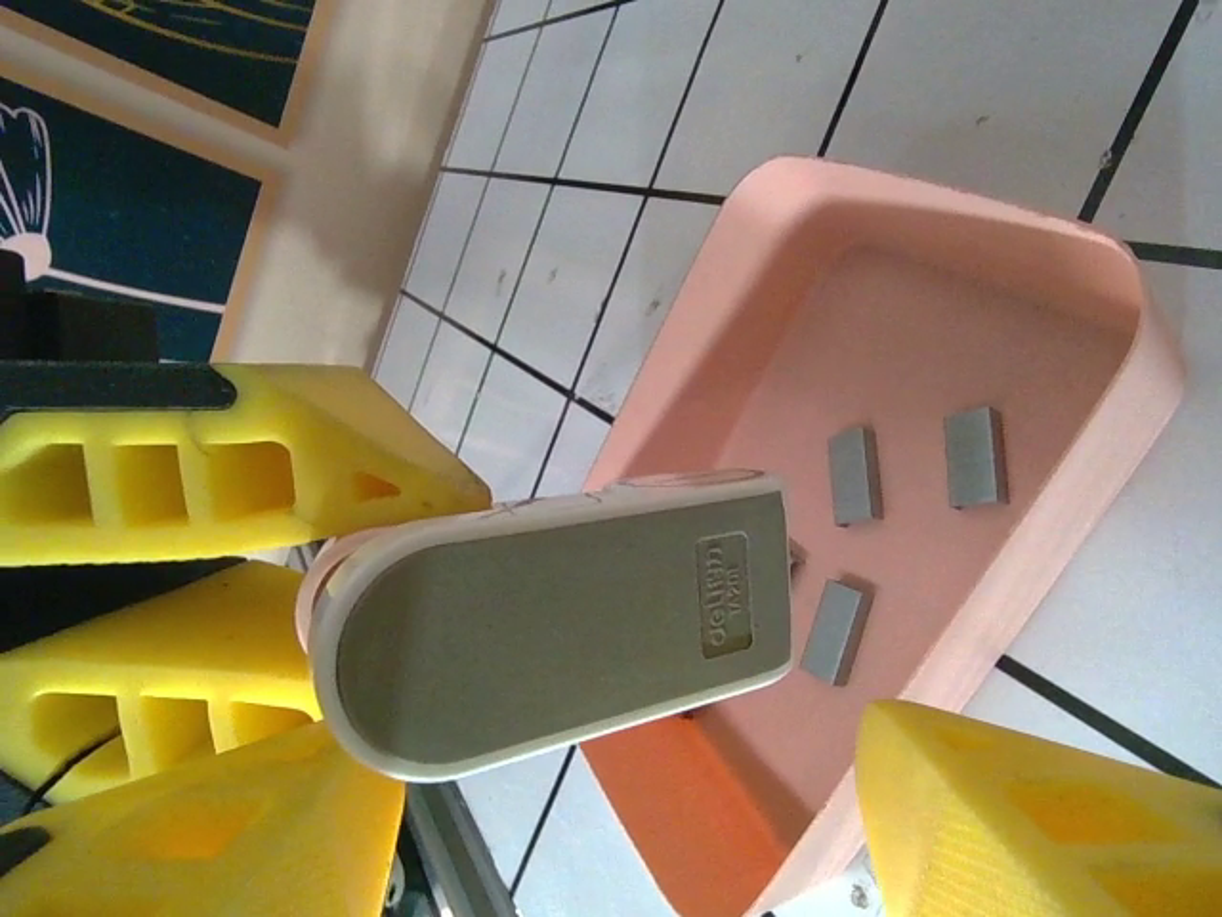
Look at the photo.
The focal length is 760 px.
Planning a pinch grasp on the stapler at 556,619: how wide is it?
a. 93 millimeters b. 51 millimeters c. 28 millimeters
c
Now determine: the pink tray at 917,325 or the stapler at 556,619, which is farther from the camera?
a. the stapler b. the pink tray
b
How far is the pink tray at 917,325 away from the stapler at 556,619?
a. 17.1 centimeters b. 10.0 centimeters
a
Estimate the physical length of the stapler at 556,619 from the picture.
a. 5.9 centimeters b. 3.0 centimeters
a
